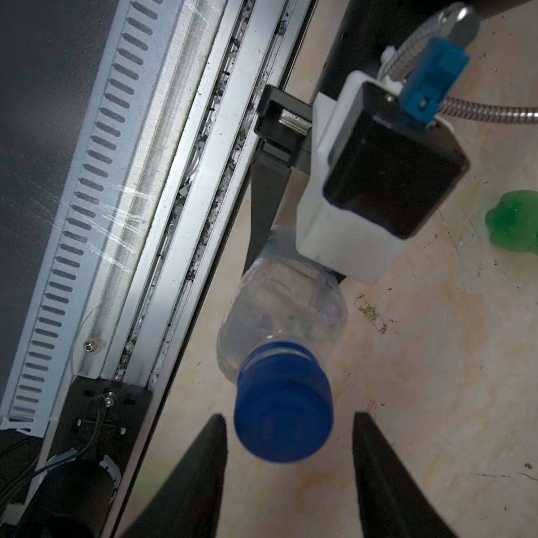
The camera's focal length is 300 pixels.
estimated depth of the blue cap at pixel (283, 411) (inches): 3.6
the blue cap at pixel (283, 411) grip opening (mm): 29
